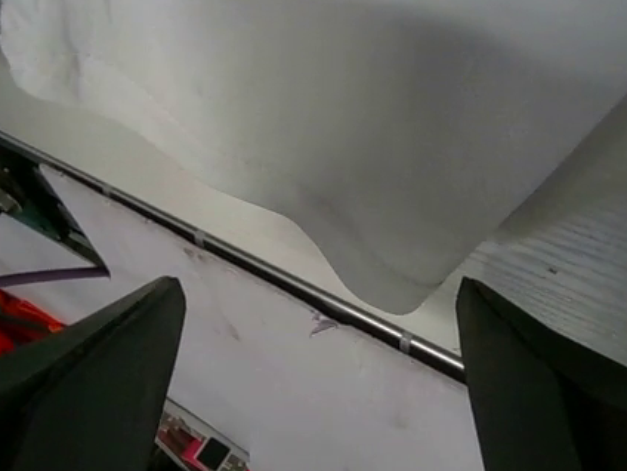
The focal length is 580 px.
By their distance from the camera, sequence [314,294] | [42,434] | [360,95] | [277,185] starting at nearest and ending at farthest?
[42,434]
[360,95]
[277,185]
[314,294]

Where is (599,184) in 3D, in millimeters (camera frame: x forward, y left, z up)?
(111, -56, 10)

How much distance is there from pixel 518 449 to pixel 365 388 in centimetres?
16.8

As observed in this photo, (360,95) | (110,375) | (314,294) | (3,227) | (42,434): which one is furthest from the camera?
(3,227)

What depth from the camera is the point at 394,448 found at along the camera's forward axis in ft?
1.033

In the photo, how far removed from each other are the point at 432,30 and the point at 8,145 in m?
0.255

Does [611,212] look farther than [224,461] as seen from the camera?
No

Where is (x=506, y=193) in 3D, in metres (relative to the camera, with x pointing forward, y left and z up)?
(0.126, -0.043, 0.009)

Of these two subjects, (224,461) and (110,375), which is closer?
(110,375)

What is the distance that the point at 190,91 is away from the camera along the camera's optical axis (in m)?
0.166

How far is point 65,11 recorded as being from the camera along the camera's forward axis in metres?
0.166

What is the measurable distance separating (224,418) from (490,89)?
501mm

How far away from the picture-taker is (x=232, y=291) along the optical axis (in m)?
0.262

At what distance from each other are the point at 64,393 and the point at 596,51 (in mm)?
99

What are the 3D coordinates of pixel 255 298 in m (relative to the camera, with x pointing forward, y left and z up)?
(0.253, 0.025, -0.027)

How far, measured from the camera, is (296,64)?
0.439ft

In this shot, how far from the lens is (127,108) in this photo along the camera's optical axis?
7.38 inches

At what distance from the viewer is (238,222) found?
0.700 feet

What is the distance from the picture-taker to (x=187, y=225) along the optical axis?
24.3 centimetres

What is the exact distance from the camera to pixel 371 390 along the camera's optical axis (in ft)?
0.860

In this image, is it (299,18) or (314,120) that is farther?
(314,120)

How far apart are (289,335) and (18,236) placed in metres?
0.269

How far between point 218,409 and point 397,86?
1.534 feet
